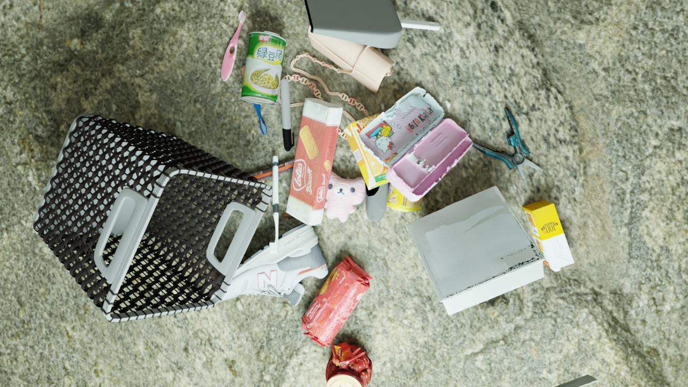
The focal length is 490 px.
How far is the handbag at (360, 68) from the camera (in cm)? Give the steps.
Edge pixels: (297, 55), (377, 91)
Actual span across the view ≈ 15.6 cm
Apparent span = √((377 - 297)² + (91 - 55)²) = 88 px
Depth = focal length · actual span / apparent span = 490 · 15.6 / 88 = 86.9 cm
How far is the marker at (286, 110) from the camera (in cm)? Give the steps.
Edge pixels: (283, 78), (289, 151)
Actual span across the view ≈ 13.7 cm
Apparent span = √((289 - 283)² + (151 - 78)²) = 73 px
Depth = focal length · actual span / apparent span = 490 · 13.7 / 73 = 92.0 cm
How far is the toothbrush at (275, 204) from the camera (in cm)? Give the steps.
Edge pixels: (275, 155), (275, 253)
Actual span across the view ≈ 18.1 cm
Apparent span = 253 - 155 = 98 px
Depth = focal length · actual span / apparent span = 490 · 18.1 / 98 = 90.5 cm
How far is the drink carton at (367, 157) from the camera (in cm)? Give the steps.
Edge pixels: (360, 119), (372, 188)
Actual span across the view ≈ 12.2 cm
Apparent span = √((372 - 360)² + (188 - 119)²) = 70 px
Depth = focal length · actual span / apparent span = 490 · 12.2 / 70 = 85.4 cm
